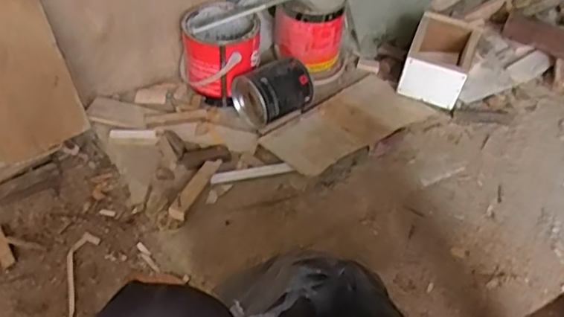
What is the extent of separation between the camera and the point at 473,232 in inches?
37.17

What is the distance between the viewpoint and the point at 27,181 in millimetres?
1001

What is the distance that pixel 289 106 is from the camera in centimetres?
108.3

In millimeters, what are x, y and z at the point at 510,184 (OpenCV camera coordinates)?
(421, 49, 1023)

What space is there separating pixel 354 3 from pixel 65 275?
851 mm

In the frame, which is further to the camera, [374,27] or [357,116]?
[374,27]

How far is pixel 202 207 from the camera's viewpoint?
3.101ft

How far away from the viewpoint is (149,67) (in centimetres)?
116.5

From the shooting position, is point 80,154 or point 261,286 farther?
point 80,154

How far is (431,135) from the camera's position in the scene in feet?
3.632

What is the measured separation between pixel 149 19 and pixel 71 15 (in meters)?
0.160

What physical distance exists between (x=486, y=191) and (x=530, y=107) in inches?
11.50

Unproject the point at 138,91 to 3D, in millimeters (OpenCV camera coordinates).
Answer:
(-302, -141, 1165)

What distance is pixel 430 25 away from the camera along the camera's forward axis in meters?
1.174

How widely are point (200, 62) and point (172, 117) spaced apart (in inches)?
4.69

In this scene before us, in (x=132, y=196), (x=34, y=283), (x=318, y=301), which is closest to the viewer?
(x=318, y=301)

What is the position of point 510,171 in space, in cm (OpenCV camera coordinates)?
(43.0, 2.4, 104.5)

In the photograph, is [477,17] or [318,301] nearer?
[318,301]

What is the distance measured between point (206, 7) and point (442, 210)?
0.605 metres

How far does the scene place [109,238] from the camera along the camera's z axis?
3.104 ft

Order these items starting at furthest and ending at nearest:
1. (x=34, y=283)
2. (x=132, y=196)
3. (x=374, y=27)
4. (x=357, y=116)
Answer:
(x=374, y=27), (x=357, y=116), (x=132, y=196), (x=34, y=283)

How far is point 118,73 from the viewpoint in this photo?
113.0cm

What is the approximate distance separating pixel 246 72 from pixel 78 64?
0.322 metres
